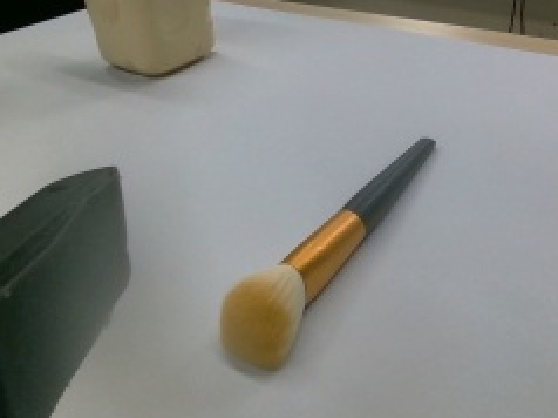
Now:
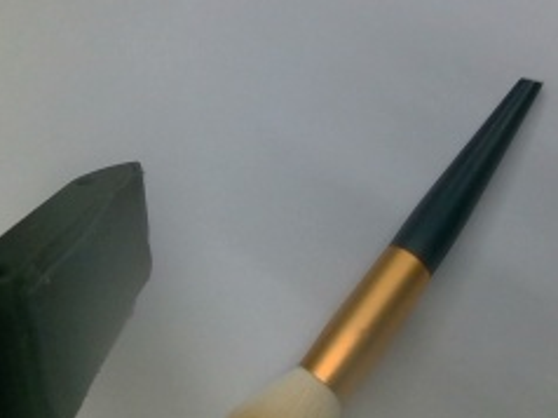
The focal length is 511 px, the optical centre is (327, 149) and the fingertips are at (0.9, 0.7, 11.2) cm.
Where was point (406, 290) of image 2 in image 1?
[352, 233]
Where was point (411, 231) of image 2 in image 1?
[354, 203]
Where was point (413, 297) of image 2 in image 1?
[358, 239]
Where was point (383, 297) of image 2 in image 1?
[336, 233]
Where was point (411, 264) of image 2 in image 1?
[354, 219]
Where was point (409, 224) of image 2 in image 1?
[352, 200]
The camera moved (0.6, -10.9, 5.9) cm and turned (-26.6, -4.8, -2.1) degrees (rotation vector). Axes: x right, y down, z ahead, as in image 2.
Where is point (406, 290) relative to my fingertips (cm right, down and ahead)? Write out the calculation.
Match in image 1: (352, 233)
Lens distortion: small
With the camera's turn undone = (352, 233) rotated by (26.6, 4.8, 2.1) degrees = (399, -8)
Parallax in y = -8 - 290 = -298 px
Pixels from centre = -8 - 149 = -157 px
Depth = (focal length × move down - pixels from centre × move ahead) / parallax = (511 × (-10.9) - (-157) × 5.9) / (-298) = (-5569.9 - (-926.3)) / (-298) = -4643.6 / (-298) = 15.6 cm
Right of the camera = (x - centre x) × depth / focal length = (406 - 327) × 15.6 / 511 = 2.4 cm
Down from the camera = (y - centre y) × depth / focal length = (290 - 149) × 15.6 / 511 = 4.3 cm
Offset = (right, down, depth) - fingertips = (2.4, 4.3, 15.6) - (0.9, 0.7, 11.2) = (1.5, 3.6, 4.4) cm
Would closing now pinch that exact spot? no
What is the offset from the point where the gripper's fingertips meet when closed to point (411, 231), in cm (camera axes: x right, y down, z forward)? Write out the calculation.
Match in image 1: (354, 203)
Lens distortion: small
With the camera's turn undone = (354, 203) rotated by (26.6, 4.8, 2.1) degrees = (404, -41)
Parallax in y = -41 - 231 = -272 px
Pixels from centre = -41 - 149 = -190 px
Depth = (focal length × move down - pixels from centre × move ahead) / parallax = (511 × (-10.9) - (-190) × 5.9) / (-272) = (-5569.9 - (-1121)) / (-272) = -4448.9 / (-272) = 16.4 cm
Right of the camera = (x - centre x) × depth / focal length = (411 - 327) × 16.4 / 511 = 2.7 cm
Down from the camera = (y - centre y) × depth / focal length = (231 - 149) × 16.4 / 511 = 2.6 cm
Offset = (right, down, depth) - fingertips = (2.7, 2.6, 16.4) - (0.9, 0.7, 11.2) = (1.8, 1.9, 5.2) cm
Would closing now pinch that exact spot? no
